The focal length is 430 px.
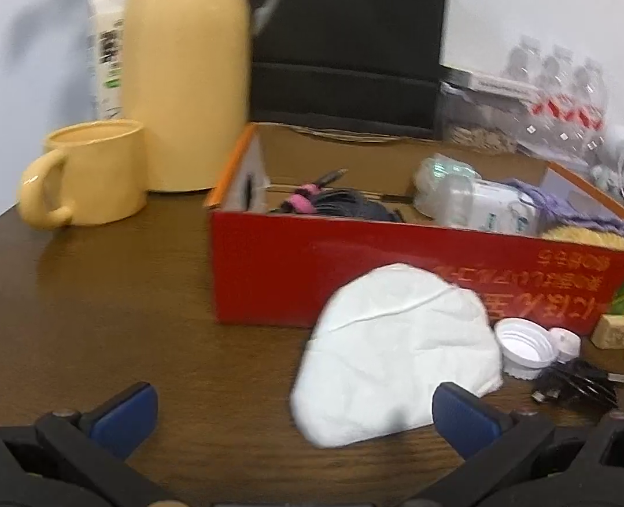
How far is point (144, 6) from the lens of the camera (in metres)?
0.339

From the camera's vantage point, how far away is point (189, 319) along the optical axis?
0.244 metres

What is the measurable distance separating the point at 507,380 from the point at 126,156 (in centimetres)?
33.5

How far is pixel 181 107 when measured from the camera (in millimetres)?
383

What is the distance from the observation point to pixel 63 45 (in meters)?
0.579

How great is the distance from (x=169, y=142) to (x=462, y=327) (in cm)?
31.8

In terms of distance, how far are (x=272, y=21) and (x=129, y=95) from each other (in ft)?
0.704

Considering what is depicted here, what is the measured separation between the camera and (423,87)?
50.6cm

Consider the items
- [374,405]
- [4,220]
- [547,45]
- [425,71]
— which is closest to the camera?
[374,405]

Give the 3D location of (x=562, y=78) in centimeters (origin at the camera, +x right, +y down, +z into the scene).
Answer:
(40.1, -28.5, 56.7)

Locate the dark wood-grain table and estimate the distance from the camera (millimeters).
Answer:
(66, 328), 224 millimeters

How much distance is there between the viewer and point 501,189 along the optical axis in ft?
0.988

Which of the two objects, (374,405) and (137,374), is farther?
(137,374)

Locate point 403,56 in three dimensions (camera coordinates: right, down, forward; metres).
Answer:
(0.115, -0.246, 0.493)

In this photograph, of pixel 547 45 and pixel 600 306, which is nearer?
pixel 600 306

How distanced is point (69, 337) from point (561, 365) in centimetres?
27.7

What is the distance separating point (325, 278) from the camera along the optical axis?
225mm

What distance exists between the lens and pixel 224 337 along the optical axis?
23.3 cm
